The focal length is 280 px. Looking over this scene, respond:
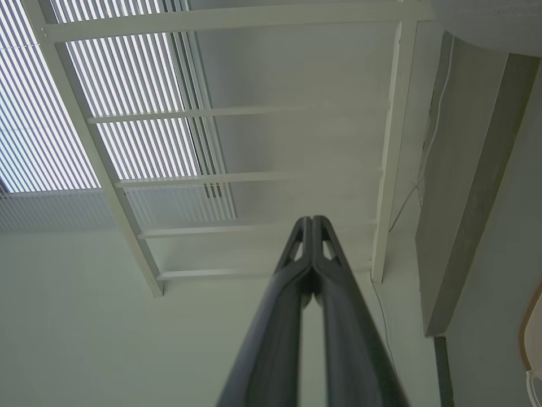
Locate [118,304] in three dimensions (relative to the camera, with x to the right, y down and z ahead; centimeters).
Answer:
(-58.4, 39.3, 113.2)

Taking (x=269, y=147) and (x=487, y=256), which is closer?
(x=487, y=256)

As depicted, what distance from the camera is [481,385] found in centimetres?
72.9

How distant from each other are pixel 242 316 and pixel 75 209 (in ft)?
2.747

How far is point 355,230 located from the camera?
3.499 feet

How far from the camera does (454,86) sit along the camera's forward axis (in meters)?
0.698

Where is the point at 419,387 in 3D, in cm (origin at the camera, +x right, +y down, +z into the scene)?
(53.5, 66.6, 92.7)

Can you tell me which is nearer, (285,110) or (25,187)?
(285,110)

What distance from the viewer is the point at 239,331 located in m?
1.043

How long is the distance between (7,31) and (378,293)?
152.1 centimetres

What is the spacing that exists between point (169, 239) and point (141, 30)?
29.05 inches

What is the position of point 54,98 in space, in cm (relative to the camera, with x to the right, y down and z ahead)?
(-74.0, -36.2, 100.6)

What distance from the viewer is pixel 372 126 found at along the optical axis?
3.176 ft

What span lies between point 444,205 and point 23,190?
63.80 inches

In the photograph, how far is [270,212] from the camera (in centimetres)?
115.6

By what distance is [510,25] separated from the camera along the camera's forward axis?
0.203 meters

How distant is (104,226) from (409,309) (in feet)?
4.288

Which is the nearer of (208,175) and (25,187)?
(208,175)

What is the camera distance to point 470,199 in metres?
0.658

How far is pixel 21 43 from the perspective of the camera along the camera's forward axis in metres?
0.917

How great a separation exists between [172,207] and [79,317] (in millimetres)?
567
